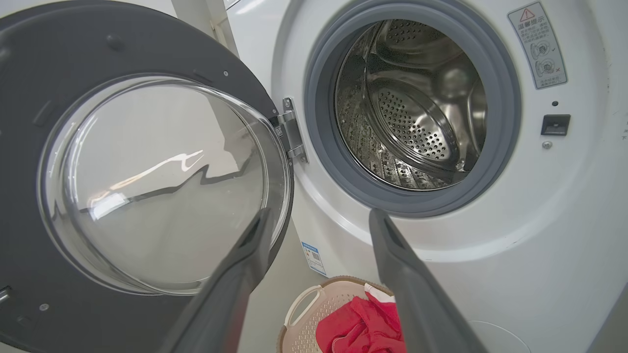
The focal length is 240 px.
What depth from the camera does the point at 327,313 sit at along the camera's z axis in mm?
494

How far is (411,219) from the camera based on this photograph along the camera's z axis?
400 mm

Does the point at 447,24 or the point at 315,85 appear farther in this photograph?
the point at 315,85

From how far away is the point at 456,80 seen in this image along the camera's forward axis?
0.513m

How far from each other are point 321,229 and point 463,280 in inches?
11.33

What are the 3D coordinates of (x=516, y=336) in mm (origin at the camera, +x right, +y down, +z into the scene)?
(293, 230, 338)

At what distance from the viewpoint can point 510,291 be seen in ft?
1.037

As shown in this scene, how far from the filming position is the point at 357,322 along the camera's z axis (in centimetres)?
39.8

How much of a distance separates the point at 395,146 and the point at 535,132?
1.397 ft

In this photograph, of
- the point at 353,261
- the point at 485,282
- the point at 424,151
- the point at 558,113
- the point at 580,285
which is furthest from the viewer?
the point at 424,151

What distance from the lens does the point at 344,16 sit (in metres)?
0.307

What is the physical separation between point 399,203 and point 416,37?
0.368 meters

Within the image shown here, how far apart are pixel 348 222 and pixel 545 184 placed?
0.312 metres

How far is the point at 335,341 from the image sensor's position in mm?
376

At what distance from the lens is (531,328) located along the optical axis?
12.48 inches

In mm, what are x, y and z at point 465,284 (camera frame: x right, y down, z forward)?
(225, 160, 359)

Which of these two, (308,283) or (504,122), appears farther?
(308,283)

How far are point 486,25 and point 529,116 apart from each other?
0.101 meters

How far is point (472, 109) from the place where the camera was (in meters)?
0.524

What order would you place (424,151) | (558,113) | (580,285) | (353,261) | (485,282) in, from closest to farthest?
(558,113)
(580,285)
(485,282)
(353,261)
(424,151)

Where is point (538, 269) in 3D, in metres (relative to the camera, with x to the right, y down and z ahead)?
(0.268, 0.110, 0.280)

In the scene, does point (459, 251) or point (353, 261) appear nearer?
point (459, 251)

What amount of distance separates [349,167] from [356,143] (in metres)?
0.177
